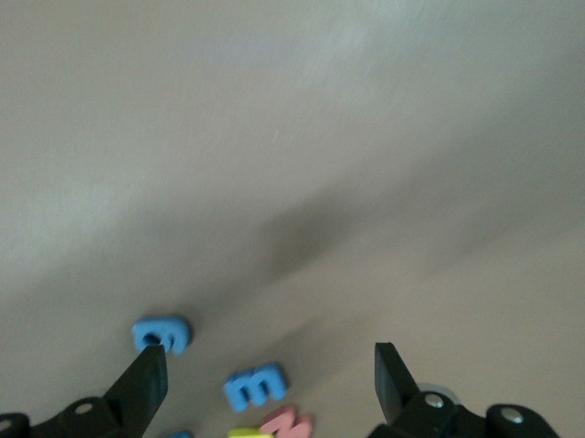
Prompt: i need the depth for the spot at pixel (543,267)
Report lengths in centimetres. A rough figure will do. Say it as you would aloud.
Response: Twenty-two centimetres

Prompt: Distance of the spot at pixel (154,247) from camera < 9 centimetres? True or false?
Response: False

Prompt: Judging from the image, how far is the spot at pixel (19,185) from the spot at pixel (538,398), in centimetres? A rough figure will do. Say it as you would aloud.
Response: Thirty-seven centimetres

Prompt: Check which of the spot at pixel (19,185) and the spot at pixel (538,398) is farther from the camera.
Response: The spot at pixel (538,398)

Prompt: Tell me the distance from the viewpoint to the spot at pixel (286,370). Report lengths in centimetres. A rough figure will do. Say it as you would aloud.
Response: Twenty-four centimetres

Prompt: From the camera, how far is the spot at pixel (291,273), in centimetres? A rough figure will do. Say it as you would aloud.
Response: Twenty-two centimetres

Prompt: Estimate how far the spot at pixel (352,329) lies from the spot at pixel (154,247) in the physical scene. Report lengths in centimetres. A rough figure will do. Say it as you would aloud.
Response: Fourteen centimetres

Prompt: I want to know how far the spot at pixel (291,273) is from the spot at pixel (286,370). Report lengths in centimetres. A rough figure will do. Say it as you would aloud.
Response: Seven centimetres

